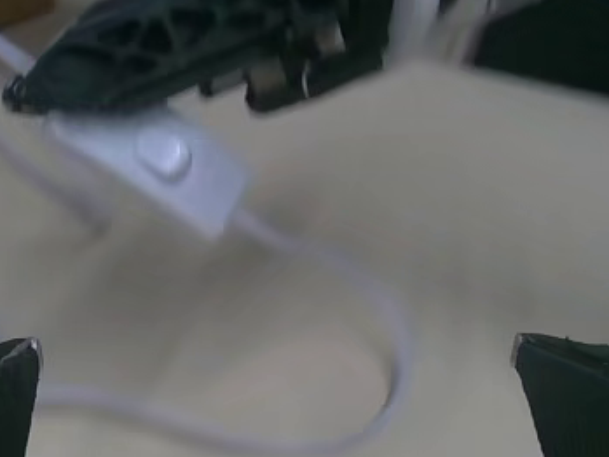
Prompt: Which is farther out, pixel (274, 58) or pixel (60, 105)?
Response: pixel (274, 58)

Prompt: What's the camera's distance to the switch located at (161, 163)? [cm] A rough figure will do.
Response: about 19 cm

Prompt: Please tell me the depth of pixel (461, 297) as seen from the camera. [cm] A rough figure will do.
Response: about 34 cm

Prompt: What distance separates pixel (213, 44) from the camera? [cm] A rough figure will do.
Response: about 19 cm

